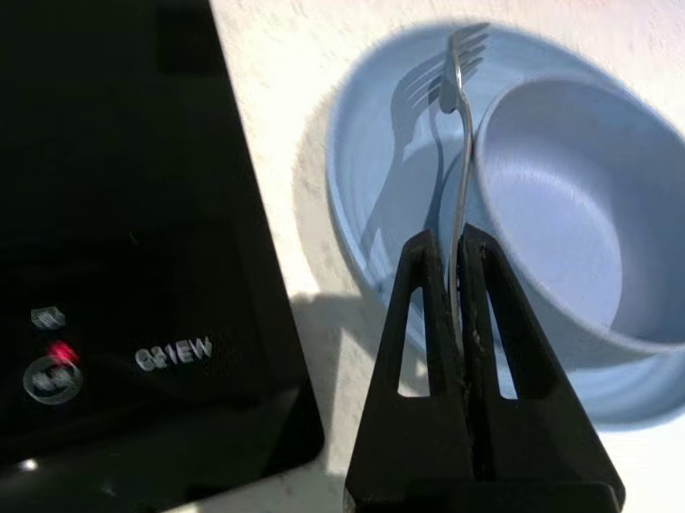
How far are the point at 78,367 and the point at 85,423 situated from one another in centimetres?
1.7

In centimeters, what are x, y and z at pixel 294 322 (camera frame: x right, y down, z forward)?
(-1.7, 2.4, 18.3)

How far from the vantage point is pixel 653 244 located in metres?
0.21

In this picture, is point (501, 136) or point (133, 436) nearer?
point (133, 436)

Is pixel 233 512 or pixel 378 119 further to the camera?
pixel 378 119

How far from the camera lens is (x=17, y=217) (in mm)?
180

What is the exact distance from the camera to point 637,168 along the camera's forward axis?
217 millimetres

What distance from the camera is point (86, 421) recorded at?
0.508ft

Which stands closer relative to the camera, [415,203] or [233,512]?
[233,512]

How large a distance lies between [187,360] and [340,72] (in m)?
0.15

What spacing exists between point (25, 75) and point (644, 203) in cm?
26.2

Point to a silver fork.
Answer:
[468,136]

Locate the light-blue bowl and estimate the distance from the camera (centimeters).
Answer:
(602, 213), 22.6 centimeters

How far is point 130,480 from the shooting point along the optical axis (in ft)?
0.49

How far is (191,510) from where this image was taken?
152 mm

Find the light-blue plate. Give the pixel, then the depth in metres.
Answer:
(363,159), 0.214 metres

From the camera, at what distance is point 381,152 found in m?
0.22

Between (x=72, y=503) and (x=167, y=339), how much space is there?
0.05m

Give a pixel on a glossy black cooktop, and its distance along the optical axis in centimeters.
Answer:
(78, 213), 18.4 centimeters

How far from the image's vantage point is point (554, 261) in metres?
0.21

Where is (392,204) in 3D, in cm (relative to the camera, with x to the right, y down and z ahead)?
(2.2, -2.2, 21.2)
